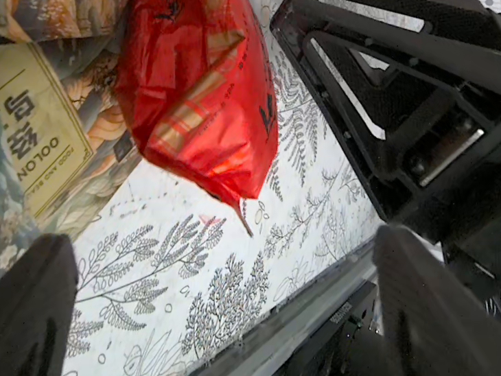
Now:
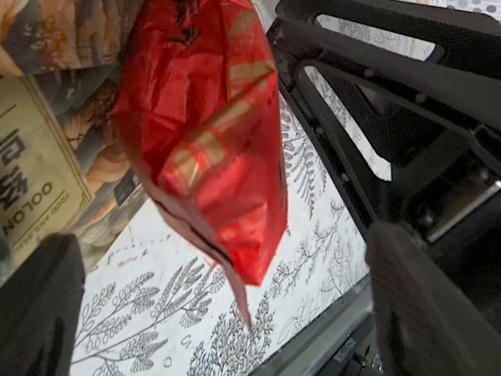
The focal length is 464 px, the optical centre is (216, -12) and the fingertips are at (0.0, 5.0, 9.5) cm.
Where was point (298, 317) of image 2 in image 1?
[293, 278]
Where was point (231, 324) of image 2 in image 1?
[227, 278]
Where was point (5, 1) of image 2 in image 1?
out of view
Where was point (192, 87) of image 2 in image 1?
[178, 57]
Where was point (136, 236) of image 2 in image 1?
[135, 191]
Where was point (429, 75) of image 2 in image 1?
[421, 42]
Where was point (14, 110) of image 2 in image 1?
[24, 74]
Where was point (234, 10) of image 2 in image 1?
out of view
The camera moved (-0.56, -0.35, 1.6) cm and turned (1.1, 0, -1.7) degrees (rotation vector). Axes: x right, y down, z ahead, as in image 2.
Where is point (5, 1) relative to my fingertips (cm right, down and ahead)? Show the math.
In image 1: out of view, so can't triangulate
Depth ≈ 8.4 cm
Right of the camera = (x - centre x) * depth / focal length = (5 - 216) * 8.4 / 464 = -3.8 cm
Down from the camera = (y - centre y) * depth / focal length = (1 - (-12)) * 8.4 / 464 = 0.2 cm
Offset = (right, down, depth) - fingertips = (-3.8, 0.2, 8.4) - (0.0, 5.0, 9.5) = (-3.8, -4.8, -1.1) cm
Between the fingers? no
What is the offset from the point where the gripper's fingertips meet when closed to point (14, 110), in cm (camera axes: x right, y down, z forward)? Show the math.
In image 1: (24, 74)
Lens distortion: small
With the camera's turn undone = (24, 74) rotated by (-1.1, 0, 1.7) degrees = (21, 77)
Shift in y = 77 - 110 = -33 px
Pixels from centre = 77 - (-12) = 89 px
Depth = (focal length * move down - pixels from centre * move ahead) / shift = (464 * (-0.35) - 89 * 1.6) / (-33) = (-162.4 - 142.4) / (-33) = -304.8 / (-33) = 9.2 cm
Right of the camera = (x - centre x) * depth / focal length = (14 - 216) * 9.2 / 464 = -4.0 cm
Down from the camera = (y - centre y) * depth / focal length = (110 - (-12)) * 9.2 / 464 = 2.4 cm
Offset = (right, down, depth) - fingertips = (-4.0, 2.4, 9.2) - (0.0, 5.0, 9.5) = (-4.0, -2.6, -0.3) cm
Between the fingers? no
